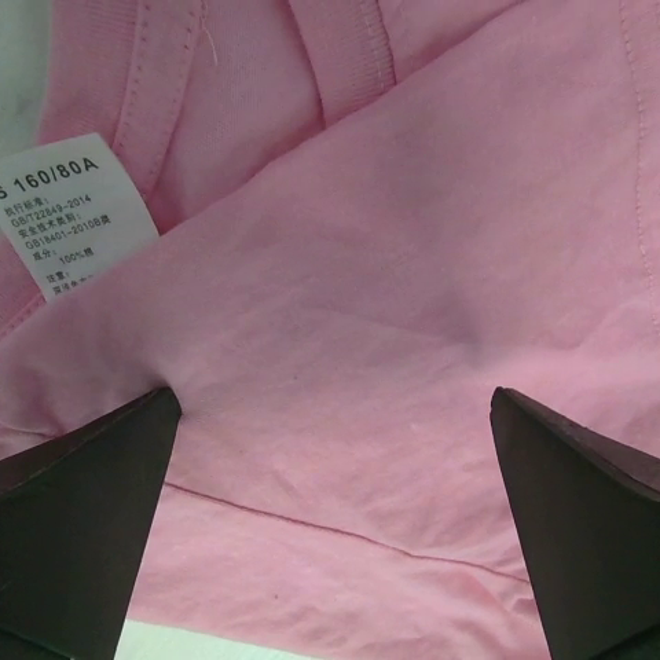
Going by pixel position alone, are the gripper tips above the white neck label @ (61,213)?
No.
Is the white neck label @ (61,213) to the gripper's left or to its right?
Left, judging by the image.
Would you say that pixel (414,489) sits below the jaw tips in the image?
Yes.
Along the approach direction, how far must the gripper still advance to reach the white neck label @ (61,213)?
Looks like 1.0 centimetres.
